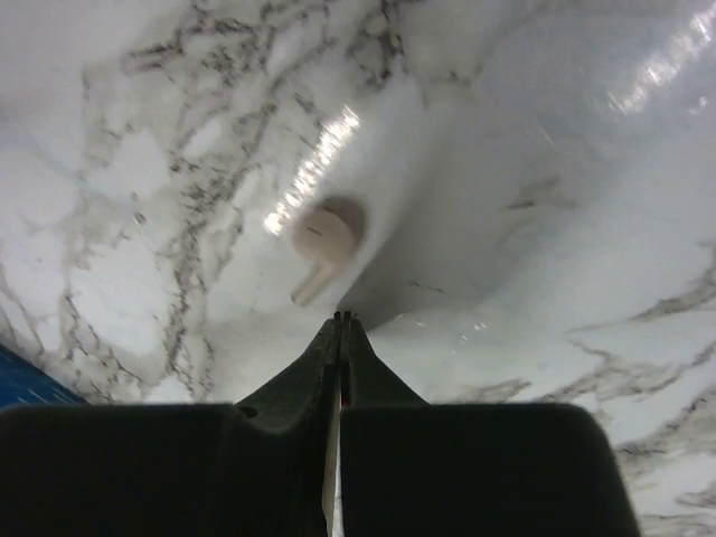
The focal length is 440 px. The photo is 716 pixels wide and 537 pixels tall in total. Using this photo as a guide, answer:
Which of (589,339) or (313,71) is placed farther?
(589,339)

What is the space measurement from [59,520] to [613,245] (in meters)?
0.124

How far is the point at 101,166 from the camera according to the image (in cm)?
14.1

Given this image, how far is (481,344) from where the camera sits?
0.143 m

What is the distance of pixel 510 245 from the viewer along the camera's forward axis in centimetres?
12.2

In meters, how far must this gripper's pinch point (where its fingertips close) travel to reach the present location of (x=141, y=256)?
0.078

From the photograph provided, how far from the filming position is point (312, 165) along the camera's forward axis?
0.123 meters

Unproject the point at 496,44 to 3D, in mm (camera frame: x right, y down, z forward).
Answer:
(30, -50, 96)

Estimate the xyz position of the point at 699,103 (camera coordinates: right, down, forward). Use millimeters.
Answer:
(73, -36, 93)

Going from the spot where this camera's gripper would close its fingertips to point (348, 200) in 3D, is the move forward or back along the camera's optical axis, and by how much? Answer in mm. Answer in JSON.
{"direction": "back", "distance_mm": 23}

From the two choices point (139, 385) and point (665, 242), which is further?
point (139, 385)

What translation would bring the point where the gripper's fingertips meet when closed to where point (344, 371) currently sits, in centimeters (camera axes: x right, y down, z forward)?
(0.2, 0.4, -4.7)

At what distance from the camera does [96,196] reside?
0.148 meters

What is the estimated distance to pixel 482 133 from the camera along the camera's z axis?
0.352 ft

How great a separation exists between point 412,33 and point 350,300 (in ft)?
0.265

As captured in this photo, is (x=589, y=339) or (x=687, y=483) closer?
(x=589, y=339)

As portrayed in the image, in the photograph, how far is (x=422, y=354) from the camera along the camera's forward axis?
0.498 ft

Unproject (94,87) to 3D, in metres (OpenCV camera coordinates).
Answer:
(-0.077, -0.053, 0.126)

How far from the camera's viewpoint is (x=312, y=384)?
0.297ft

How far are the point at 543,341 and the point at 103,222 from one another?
0.154 metres

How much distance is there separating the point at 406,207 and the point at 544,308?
51 millimetres

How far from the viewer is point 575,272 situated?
0.398ft

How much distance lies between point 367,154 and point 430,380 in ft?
0.277

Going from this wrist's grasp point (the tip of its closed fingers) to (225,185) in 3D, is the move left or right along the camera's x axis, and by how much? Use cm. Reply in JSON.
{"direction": "left", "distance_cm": 3.5}

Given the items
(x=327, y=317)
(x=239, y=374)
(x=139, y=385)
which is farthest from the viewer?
(x=139, y=385)

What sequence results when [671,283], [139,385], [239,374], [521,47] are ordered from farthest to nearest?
1. [139,385]
2. [239,374]
3. [671,283]
4. [521,47]
